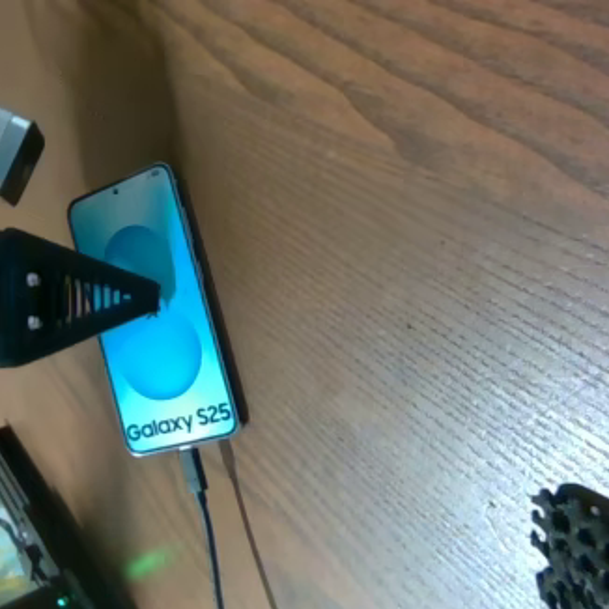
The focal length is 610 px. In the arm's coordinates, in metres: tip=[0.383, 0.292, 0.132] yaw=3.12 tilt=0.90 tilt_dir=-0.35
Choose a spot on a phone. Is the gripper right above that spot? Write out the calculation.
Phone: pixel (169, 365)
Spot straight below the gripper: (573, 397)
Offset right in the picture ≈ -0.192 m
Offset up in the picture ≈ -0.022 m, ignoring height (the point only appears above the landing spot because of the viewpoint)
Picture right, in the arm's axes = (cos(yaw), sin(yaw)) = (cos(3.12), sin(3.12)) = (-1.000, 0.022)
Picture up, in the arm's axes = (-sin(yaw), cos(yaw)) = (-0.022, -1.000)
Move = offset right * picture right + offset up * picture up = -0.192 * (-1.000, 0.022) + (-0.022) * (-0.022, -1.000) = (0.192, 0.018) m
Target = tip + move = (0.383, 0.292) + (0.192, 0.018) = (0.575, 0.310) m
Length of the move = sqrt(0.192^2 + 0.018^2) = 0.193 m
Lined up (within 0.02 m)? 0.193 >= 0.02, so no
